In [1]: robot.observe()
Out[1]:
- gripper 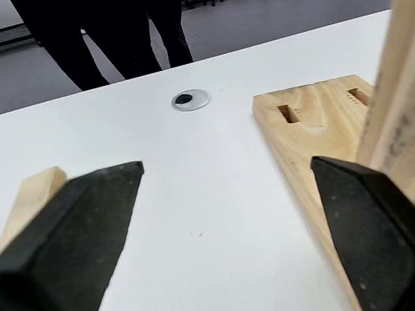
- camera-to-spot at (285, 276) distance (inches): 6.8
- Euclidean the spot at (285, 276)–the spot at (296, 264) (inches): 0.5
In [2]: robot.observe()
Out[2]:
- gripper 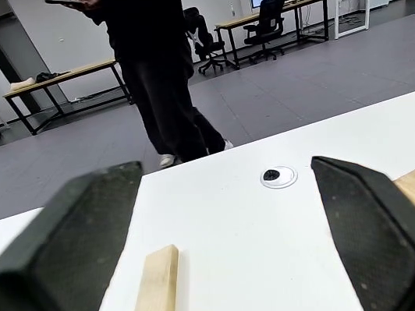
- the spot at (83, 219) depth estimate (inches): 2.4
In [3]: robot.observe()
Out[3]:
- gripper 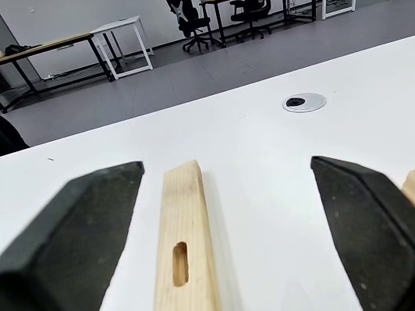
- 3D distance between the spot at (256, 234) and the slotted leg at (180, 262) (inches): 2.5
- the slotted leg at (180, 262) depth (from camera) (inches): 6.9
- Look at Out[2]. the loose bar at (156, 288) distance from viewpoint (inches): 10.6
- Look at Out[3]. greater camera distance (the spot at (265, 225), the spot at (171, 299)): spot at (265, 225)
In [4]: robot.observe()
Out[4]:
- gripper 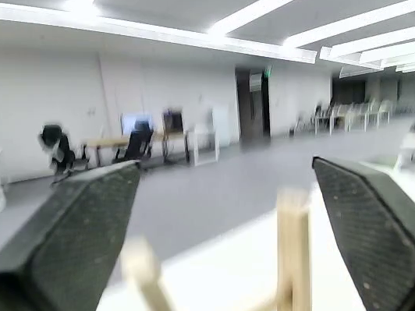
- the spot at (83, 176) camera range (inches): 2.8
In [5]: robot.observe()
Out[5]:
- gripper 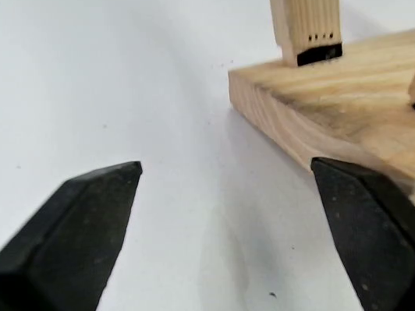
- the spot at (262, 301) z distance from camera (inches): 5.0
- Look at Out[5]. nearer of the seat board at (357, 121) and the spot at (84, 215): spot at (84, 215)
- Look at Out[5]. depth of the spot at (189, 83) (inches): 8.4
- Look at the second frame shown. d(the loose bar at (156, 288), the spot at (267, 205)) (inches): 7.2
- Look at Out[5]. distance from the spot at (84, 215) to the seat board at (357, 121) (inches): 4.0
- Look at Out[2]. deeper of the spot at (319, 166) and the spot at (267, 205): spot at (267, 205)
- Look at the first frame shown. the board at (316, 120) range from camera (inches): 10.1
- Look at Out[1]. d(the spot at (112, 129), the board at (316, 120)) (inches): 10.4
